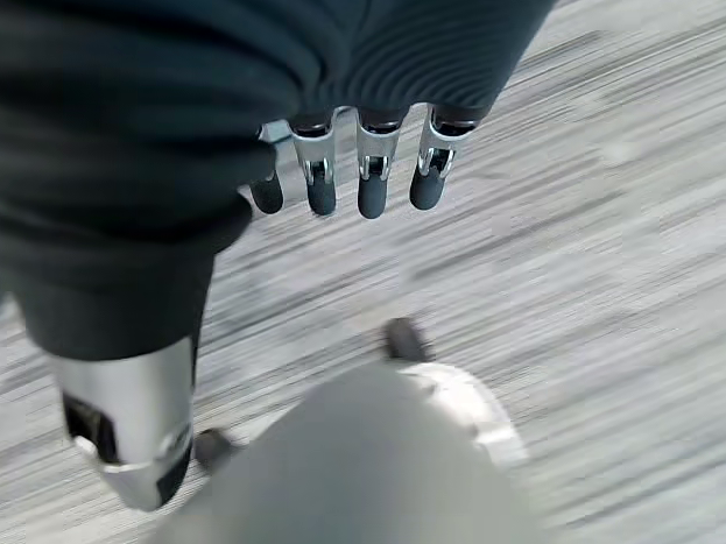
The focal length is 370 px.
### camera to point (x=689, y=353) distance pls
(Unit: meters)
0.585 m

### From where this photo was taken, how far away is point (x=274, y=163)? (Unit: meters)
0.076 m

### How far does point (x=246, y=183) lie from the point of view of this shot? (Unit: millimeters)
67 mm

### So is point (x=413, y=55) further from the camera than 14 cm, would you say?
no

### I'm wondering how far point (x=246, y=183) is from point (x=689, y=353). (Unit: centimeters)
74.7 cm

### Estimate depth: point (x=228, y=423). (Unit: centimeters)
57.3 cm

